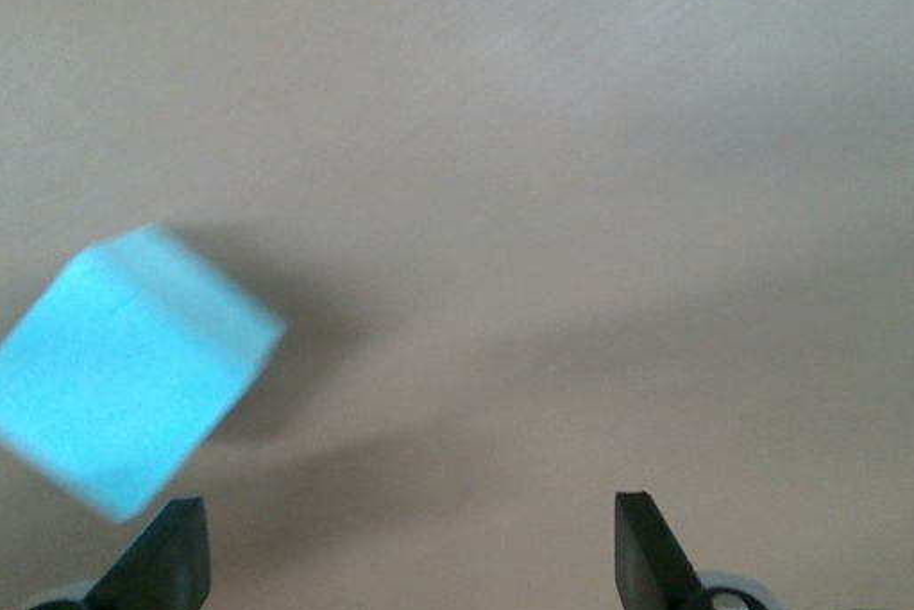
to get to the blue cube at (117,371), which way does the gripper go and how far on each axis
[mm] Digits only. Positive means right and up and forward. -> [-88, 21, 37]
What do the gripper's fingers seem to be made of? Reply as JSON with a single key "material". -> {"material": "plastic"}
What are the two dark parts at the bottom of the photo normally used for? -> Gripping and picking up objects
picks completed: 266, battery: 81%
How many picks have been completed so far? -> 266 picks
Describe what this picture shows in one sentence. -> A light blue cube, slightly blurred, sits at the left on a plain greyish-beige surface, with the two dark fingers of a gripper at the bottom edge.
